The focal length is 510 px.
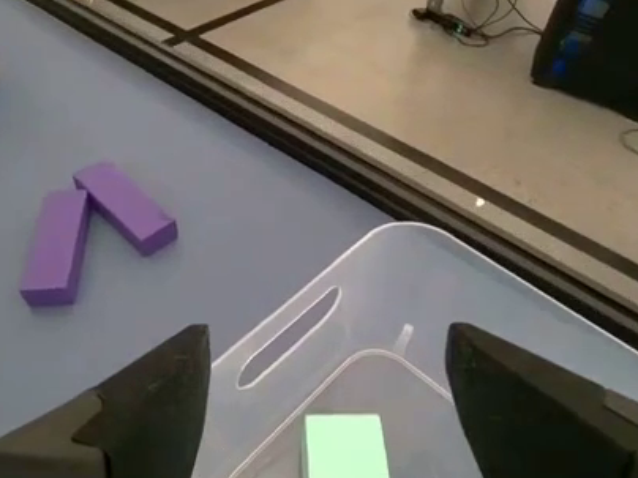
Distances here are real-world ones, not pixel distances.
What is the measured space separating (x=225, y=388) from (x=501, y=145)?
183.7 cm

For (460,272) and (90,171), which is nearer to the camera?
(460,272)

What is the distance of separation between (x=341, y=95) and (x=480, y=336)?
1945 mm

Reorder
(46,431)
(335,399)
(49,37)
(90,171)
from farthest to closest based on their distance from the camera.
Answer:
(49,37) → (90,171) → (335,399) → (46,431)

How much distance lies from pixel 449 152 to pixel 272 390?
1655 mm

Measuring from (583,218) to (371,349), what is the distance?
1.567 meters

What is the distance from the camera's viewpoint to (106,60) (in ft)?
1.397

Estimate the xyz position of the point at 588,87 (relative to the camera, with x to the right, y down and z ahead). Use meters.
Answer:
(1.038, -0.587, 2.078)

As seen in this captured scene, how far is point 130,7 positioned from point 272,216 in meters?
2.399

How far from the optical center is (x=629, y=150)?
1894 millimetres

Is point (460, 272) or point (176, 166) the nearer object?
point (460, 272)

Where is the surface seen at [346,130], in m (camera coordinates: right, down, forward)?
(0.092, -0.380, 1.810)

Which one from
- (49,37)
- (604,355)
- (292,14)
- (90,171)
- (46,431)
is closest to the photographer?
(46,431)

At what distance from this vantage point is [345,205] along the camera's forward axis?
0.333m

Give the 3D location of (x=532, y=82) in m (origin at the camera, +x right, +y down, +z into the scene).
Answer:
(0.865, -0.635, 2.167)

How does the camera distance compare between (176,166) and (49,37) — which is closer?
(176,166)

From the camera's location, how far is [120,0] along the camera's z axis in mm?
2330

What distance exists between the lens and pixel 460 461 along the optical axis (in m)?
0.229

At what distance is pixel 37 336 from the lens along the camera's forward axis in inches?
9.61

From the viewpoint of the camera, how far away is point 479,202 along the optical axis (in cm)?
162.2

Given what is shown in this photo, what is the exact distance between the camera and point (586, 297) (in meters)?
0.282

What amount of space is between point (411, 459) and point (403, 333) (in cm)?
6.0

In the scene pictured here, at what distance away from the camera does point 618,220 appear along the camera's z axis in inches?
64.44
